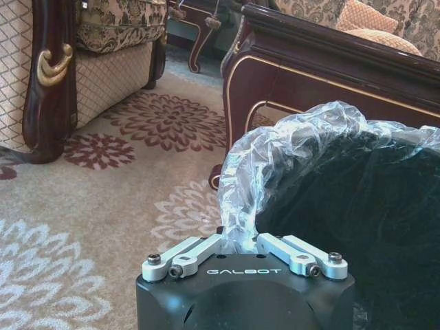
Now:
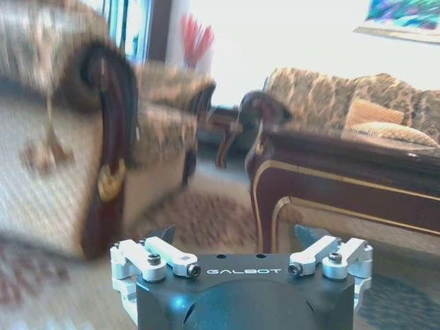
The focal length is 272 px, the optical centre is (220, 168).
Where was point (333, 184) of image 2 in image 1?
[316, 86]
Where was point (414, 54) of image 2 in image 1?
out of view
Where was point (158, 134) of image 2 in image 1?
[113, 9]
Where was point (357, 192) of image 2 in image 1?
[339, 97]
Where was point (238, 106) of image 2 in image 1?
out of view
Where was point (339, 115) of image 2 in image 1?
[330, 17]
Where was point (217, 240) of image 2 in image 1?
[186, 146]
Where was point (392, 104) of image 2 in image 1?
[388, 9]
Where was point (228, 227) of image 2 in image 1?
[198, 134]
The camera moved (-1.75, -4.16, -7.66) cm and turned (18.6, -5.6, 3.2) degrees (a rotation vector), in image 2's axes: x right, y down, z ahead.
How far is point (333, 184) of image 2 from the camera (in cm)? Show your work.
In image 1: (316, 86)
Lens distortion: small
Corrected for the turn = (316, 86) rotated by (-18.6, 5.6, -3.2) degrees = (340, 169)
Parallax in y = 169 - 184 = -15 px
Pixels from centre = 169 - 168 = 1 px
Depth = (focal length · move down - pixels from centre · move ahead) / parallax = (272 · (-4.16) - 1 · (-7.66)) / (-15) = (-1131.52 - (-7.66)) / (-15) = -1123.86 / (-15) = 74.9 cm
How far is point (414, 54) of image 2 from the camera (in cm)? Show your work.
In image 1: out of view, so can't triangulate
Depth ≈ 241.3 cm
